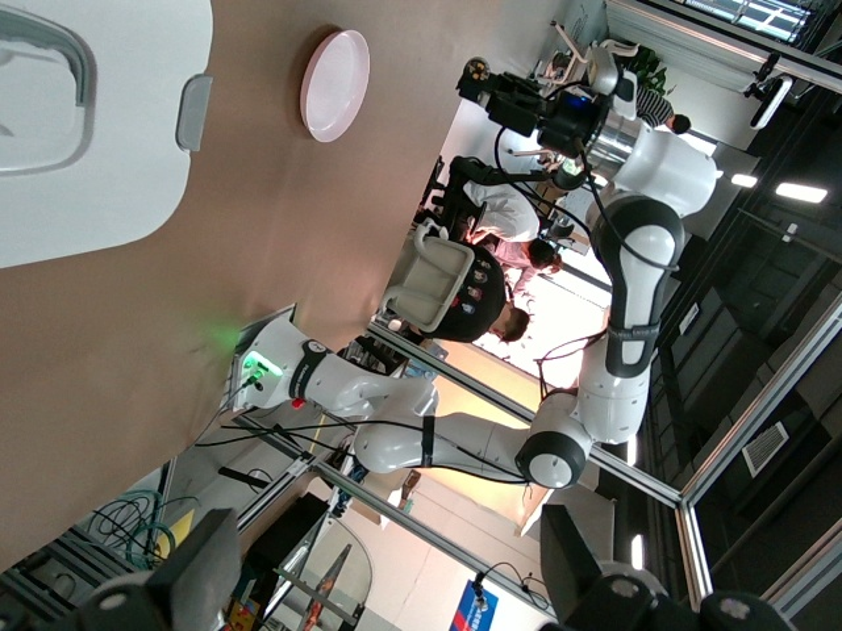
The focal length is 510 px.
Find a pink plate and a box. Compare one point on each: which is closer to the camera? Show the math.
Pink plate: at (337, 82), depth ≈ 85.4 cm
Box: at (79, 132), depth ≈ 35.3 cm
Depths: 35.3 < 85.4
Answer: box
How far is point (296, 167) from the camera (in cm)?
87.5
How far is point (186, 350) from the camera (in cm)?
83.8
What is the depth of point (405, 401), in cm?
96.2
